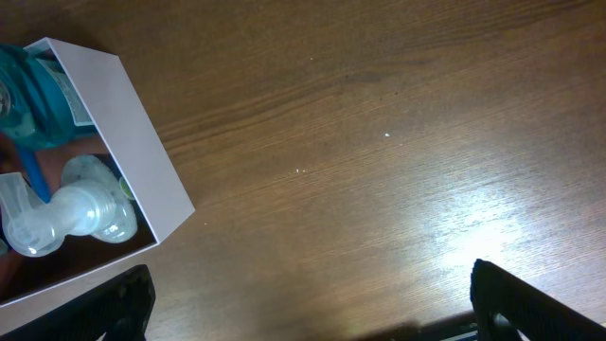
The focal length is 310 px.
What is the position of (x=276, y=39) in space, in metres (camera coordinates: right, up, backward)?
(-0.025, 0.137, -0.324)

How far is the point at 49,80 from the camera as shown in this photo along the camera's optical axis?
22.9 cm

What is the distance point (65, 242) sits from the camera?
0.38m

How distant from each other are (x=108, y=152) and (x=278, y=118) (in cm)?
17.0

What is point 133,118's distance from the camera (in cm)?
31.0

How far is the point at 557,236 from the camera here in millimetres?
362

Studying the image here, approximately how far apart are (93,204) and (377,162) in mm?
274

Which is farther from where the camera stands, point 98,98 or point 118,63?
point 118,63

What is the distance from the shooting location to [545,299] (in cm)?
6.7

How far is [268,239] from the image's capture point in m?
0.37

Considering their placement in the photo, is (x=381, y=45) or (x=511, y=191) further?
(x=511, y=191)

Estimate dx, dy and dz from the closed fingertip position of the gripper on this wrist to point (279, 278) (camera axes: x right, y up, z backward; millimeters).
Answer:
(-25, -100, -287)

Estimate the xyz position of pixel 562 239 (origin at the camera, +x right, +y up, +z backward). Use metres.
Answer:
(0.313, -0.083, -0.363)

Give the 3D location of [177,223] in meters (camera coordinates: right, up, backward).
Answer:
(-0.128, -0.056, -0.320)

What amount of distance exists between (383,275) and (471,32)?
29.0cm

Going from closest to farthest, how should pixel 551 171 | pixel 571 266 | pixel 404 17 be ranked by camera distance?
pixel 404 17, pixel 551 171, pixel 571 266

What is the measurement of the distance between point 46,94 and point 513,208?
468 mm

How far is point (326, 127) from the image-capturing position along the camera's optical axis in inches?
13.46

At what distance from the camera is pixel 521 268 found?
0.37 metres

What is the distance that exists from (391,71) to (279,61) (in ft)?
0.39

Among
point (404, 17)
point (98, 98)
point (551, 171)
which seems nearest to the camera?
point (98, 98)

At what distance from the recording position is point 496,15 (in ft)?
1.03

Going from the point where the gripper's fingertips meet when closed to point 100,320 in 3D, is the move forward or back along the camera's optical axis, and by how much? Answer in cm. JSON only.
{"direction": "back", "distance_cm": 2.1}

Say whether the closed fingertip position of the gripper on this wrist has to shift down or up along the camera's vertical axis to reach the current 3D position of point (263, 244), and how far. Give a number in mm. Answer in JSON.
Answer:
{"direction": "down", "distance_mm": 57}

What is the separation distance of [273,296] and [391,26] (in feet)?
1.12

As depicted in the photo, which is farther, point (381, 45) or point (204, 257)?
point (204, 257)

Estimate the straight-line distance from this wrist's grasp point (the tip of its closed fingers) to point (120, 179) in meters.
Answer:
0.23
